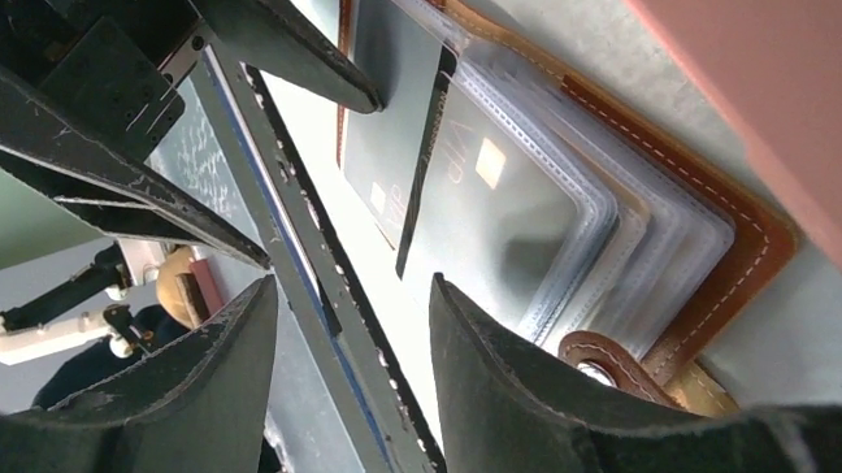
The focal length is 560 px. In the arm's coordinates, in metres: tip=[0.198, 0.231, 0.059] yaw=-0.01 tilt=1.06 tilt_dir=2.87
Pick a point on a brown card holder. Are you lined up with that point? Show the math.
Brown card holder: pixel (760, 252)
Where the gripper would land if it went straight down: (456, 247)
Error right in the picture ~ 0.065 m
Error up in the picture ~ 0.040 m
Picture right, in the arm's axes = (cos(yaw), sin(yaw)) = (cos(-0.01), sin(-0.01)) = (1.000, -0.010)
Picture up, in the arm's axes = (-sin(yaw), cos(yaw)) = (0.010, 1.000)
Move = error right * picture right + error up * picture up = 0.065 * (1.000, -0.010) + 0.040 * (0.010, 1.000) = (0.065, 0.039) m
Goal = tip + move = (0.198, 0.231) + (0.065, 0.039) = (0.263, 0.270) m
Length of the move = sqrt(0.065**2 + 0.039**2) = 0.076 m
Lined up (within 0.02 m)? 0.076 >= 0.02, so no
